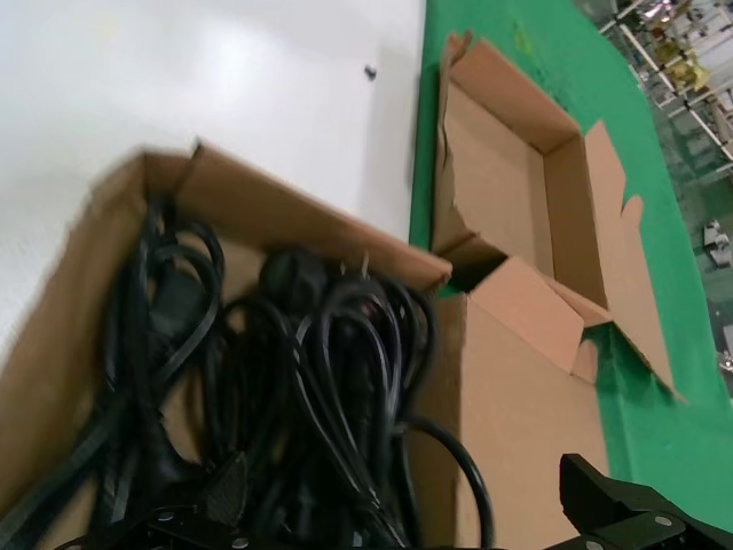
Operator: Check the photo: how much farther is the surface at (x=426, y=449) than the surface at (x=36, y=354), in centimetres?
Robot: 9.4
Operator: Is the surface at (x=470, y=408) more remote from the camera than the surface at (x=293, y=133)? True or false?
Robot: False
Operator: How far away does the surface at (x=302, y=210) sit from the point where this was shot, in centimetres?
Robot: 25.0
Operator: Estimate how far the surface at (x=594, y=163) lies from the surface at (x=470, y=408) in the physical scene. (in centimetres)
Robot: 38.8
